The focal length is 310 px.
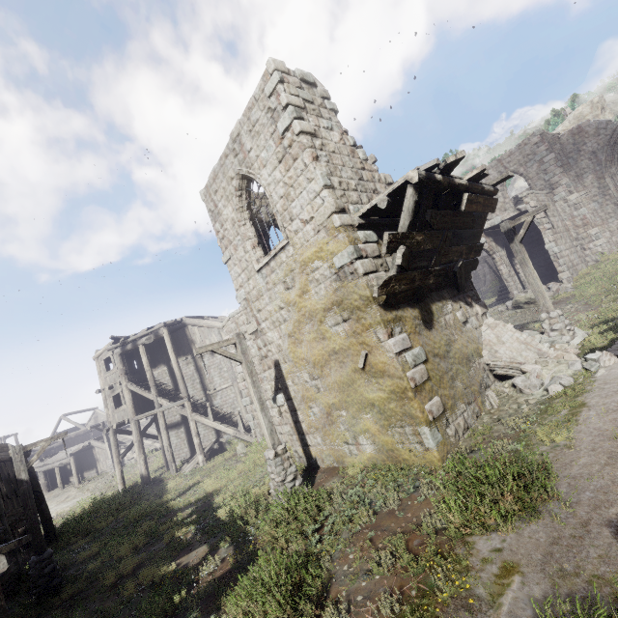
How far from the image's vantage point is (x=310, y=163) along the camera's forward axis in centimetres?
812

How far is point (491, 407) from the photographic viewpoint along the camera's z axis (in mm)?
8750

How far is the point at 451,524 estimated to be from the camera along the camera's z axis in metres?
4.95

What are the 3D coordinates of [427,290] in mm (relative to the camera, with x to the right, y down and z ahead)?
(3356, -534, 8766)

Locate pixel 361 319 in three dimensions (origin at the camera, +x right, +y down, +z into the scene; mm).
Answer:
(1329, 256, 7805)

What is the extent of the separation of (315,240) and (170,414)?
21.0 meters

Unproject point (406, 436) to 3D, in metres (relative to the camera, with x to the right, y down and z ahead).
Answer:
(2.34, 3.09, 7.45)

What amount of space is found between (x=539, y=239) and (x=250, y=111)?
2492cm

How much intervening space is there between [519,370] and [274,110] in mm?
10520

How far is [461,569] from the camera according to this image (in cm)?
425

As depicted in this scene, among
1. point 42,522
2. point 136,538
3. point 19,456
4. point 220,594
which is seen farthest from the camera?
point 42,522

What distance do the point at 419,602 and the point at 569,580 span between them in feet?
5.93

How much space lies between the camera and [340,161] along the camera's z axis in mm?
8836

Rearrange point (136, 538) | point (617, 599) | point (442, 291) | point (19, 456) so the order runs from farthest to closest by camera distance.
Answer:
point (136, 538) > point (19, 456) > point (442, 291) > point (617, 599)

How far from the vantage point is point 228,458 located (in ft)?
62.6

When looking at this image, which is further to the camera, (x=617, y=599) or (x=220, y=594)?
(x=220, y=594)

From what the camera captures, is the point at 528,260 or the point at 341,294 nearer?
the point at 341,294

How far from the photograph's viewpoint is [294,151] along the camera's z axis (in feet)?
27.8

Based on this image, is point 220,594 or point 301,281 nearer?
point 220,594

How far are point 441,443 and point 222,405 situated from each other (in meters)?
18.3

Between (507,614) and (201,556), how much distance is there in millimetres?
8041

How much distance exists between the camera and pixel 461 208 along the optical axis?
8.50m

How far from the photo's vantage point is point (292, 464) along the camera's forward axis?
8.91m
